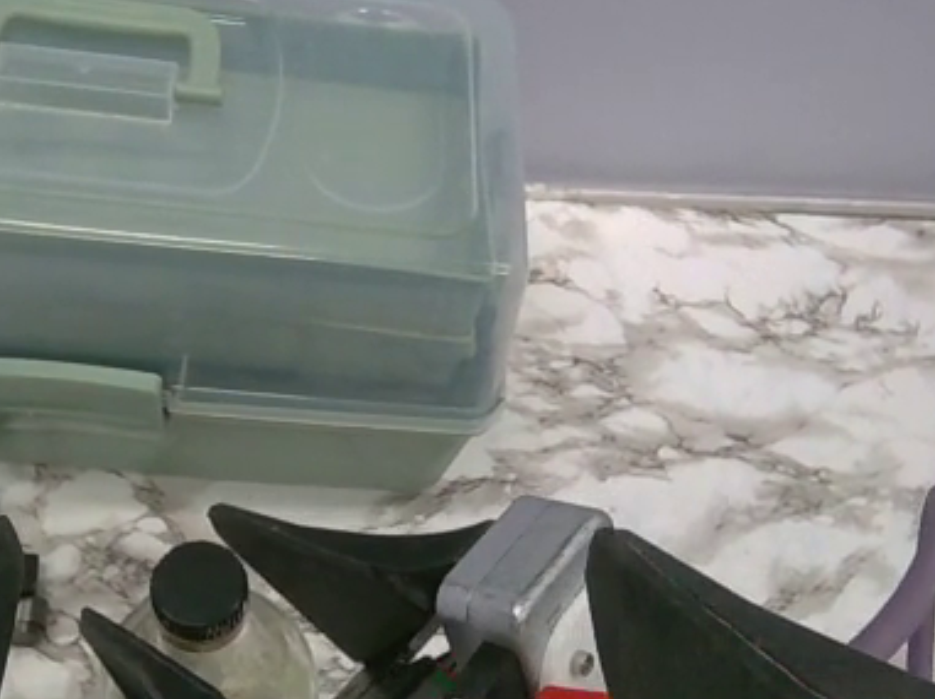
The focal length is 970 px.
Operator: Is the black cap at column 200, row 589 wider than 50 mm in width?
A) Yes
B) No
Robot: B) No
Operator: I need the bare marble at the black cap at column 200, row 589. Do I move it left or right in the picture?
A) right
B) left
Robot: B) left
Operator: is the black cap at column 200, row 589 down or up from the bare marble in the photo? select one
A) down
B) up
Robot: A) down
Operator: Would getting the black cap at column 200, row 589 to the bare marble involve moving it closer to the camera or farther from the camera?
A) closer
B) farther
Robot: B) farther
